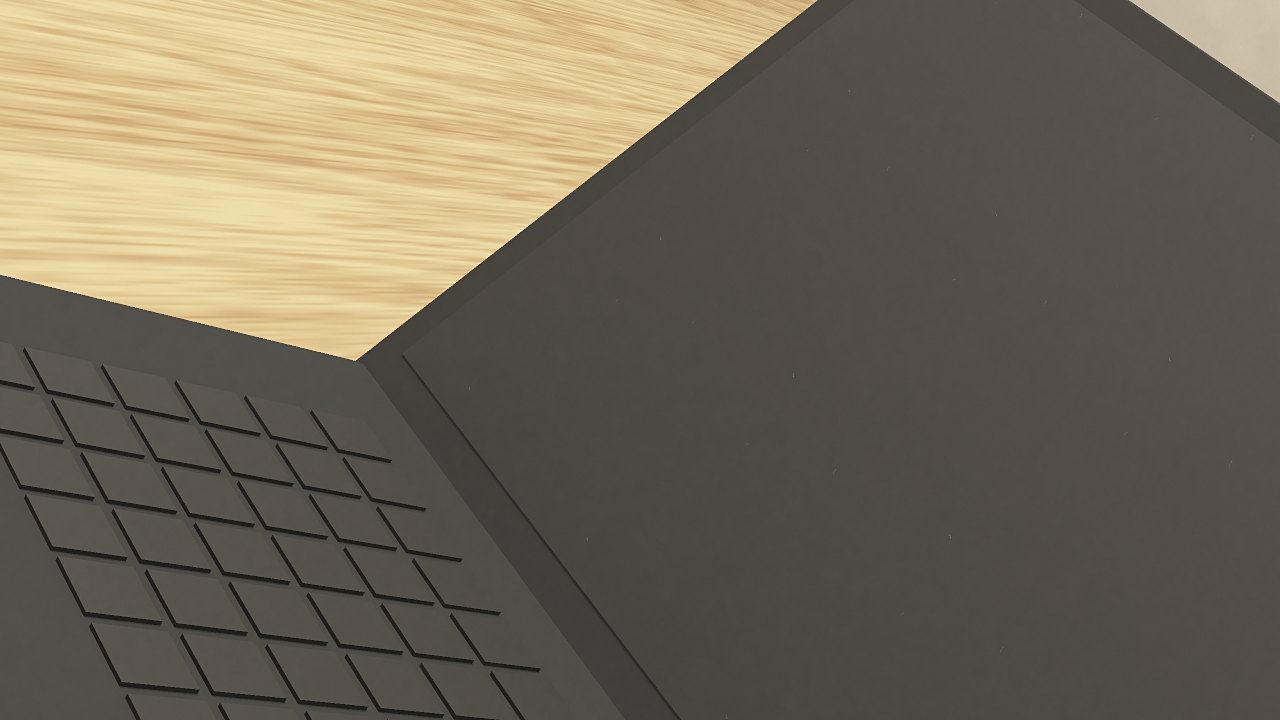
what is distance of the spot at column 991, row 199 to the camera
A: 49.8cm
B: 93.7cm
Answer:
A
Need to know the nearer one: the spot at column 828, row 361 or the spot at column 134, row 183.
A: the spot at column 134, row 183
B: the spot at column 828, row 361
Answer:
B
distance camera the spot at column 1019, row 136
A: 50.6cm
B: 27.8cm
C: 15.3cm
Answer:
A
Is the spot at column 57, row 58 in excess of 40cm from the lens?
A: Yes
B: No
Answer:
A
What's the z-distance of the spot at column 670, row 265 from the camera?
A: 52.5cm
B: 96.8cm
C: 178.5cm
D: 329.1cm
Answer:
A
How far away does the spot at column 944, row 25 sit from the point where this was shot?
A: 37.4cm
B: 53.6cm
C: 76.7cm
Answer:
B
